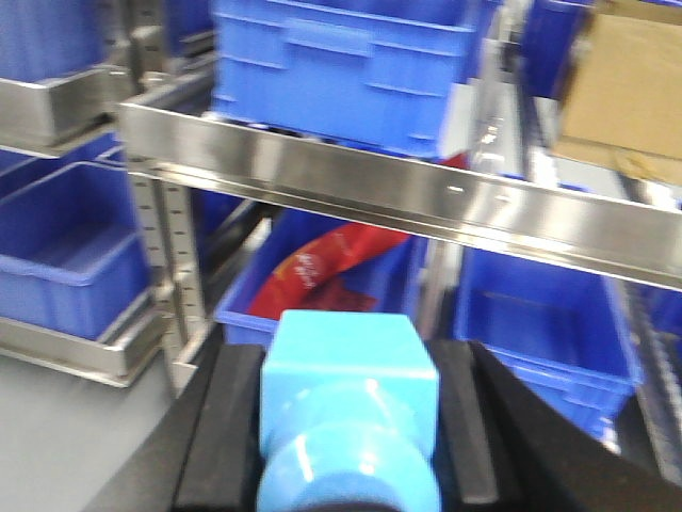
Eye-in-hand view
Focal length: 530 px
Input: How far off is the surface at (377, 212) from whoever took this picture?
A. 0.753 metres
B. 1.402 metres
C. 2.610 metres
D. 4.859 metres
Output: A. 0.753 metres
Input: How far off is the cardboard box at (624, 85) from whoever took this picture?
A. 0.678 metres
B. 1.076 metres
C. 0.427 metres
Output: A. 0.678 metres
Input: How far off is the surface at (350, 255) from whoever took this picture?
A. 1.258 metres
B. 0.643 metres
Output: A. 1.258 metres
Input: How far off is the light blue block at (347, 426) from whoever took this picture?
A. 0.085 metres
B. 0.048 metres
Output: A. 0.085 metres
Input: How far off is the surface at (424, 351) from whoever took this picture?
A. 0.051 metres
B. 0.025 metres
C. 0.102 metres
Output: C. 0.102 metres
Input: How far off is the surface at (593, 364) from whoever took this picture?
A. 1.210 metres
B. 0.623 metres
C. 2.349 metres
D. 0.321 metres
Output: A. 1.210 metres
